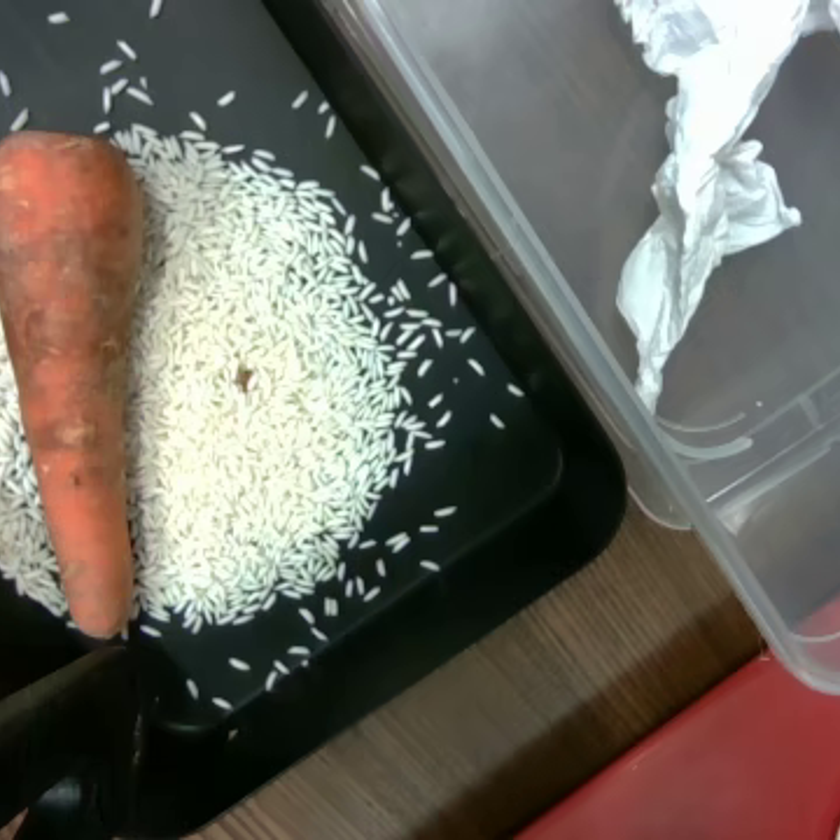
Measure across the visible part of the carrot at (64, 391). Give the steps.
True span ≈ 12.8 cm
Opposite edges: (64, 134), (64, 591)
Span in the image = 591 − 134 = 457 px
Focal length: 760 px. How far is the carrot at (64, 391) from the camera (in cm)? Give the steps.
Distance from the camera = focal length × true span ÷ span in the image = 760 × 12.8 ÷ 457 = 21.3 cm
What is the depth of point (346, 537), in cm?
25.0
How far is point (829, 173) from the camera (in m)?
0.250
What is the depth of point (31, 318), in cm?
19.3
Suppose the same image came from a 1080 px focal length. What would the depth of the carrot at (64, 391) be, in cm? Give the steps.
Distance from the camera = focal length × true span ÷ span in the image = 1080 × 12.8 ÷ 457 = 30.2 cm
